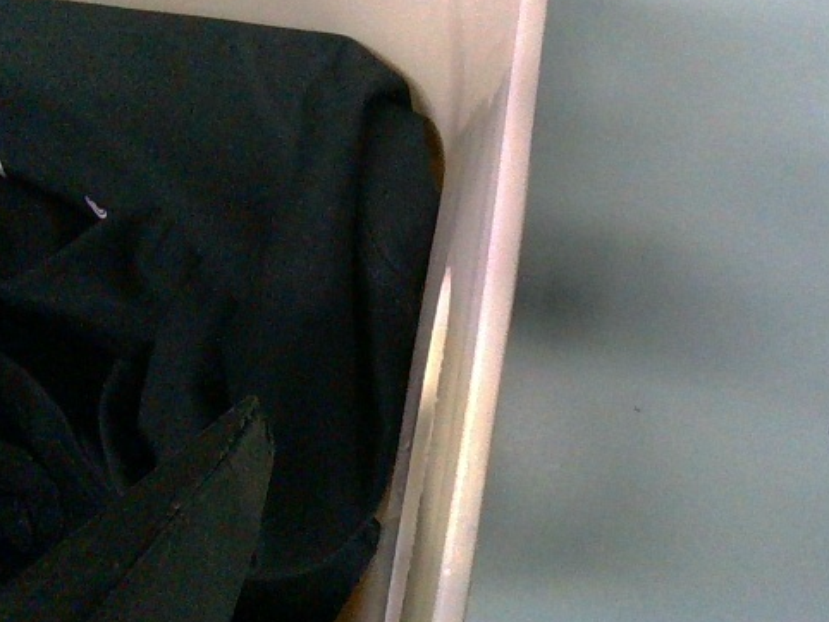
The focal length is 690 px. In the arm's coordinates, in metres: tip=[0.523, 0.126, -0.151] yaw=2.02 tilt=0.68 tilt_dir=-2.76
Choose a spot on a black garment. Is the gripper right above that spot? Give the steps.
Black garment: pixel (200, 237)
Going straight down, the gripper lands at: (468, 378)
Offset right in the image ≈ -0.088 m
Offset up in the image ≈ 0.043 m
Image right, in the arm's axes = (cos(yaw), sin(yaw)) = (cos(2.02), sin(2.02)) = (-0.434, 0.901)
Image up, in the arm's axes = (-sin(yaw), cos(yaw)) = (-0.901, -0.434)
Move = offset right · image right + offset up · image up = -0.088 · (-0.434, 0.901) + 0.043 · (-0.901, -0.434) = (-0.001, -0.098) m
Target = tip + move = (0.523, 0.126) + (-0.001, -0.098) = (0.522, 0.028) m
Distance to move = √((-0.001)² + (-0.098)²) = 0.098 m
Lined up (within 0.02 m)? 0.098 ≥ 0.02, so no
